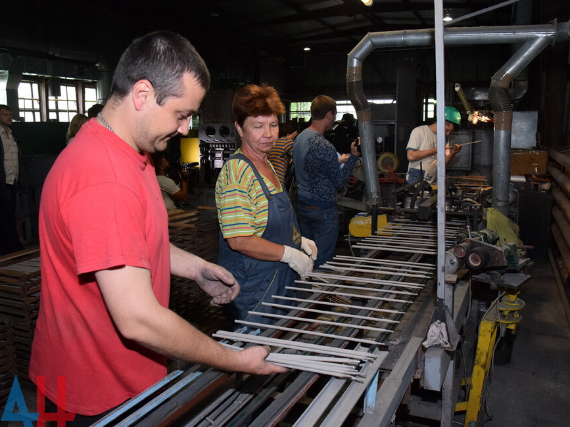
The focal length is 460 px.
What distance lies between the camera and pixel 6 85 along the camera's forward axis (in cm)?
800

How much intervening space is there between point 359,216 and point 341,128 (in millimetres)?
2715

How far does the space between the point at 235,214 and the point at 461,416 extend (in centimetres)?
219

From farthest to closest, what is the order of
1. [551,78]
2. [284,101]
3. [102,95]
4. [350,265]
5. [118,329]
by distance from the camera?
[284,101]
[102,95]
[551,78]
[350,265]
[118,329]

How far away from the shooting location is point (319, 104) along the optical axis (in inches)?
159

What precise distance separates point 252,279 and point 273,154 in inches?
91.2

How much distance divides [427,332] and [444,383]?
65 centimetres

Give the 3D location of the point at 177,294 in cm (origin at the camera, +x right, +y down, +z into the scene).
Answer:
(-103, 77, 435)

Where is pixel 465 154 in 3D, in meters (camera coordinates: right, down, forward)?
(2.95, -0.96, 7.47)

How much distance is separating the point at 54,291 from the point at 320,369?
77 centimetres

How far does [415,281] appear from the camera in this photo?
2466 mm

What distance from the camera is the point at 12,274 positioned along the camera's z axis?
324 cm

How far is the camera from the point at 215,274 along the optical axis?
1710 millimetres

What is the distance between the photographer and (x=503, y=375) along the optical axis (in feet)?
12.2

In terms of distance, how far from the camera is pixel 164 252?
1.41m

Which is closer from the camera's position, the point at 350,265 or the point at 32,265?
the point at 350,265

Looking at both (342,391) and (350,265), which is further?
(350,265)

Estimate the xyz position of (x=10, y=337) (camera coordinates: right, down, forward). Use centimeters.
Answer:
(-194, 88, 322)

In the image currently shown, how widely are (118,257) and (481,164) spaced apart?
7.59 m

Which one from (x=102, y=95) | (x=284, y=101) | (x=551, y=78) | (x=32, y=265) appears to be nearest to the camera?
(x=32, y=265)

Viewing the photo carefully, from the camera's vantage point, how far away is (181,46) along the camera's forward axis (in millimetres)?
1212

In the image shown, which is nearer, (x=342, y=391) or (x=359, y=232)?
(x=342, y=391)

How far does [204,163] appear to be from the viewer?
9.94m
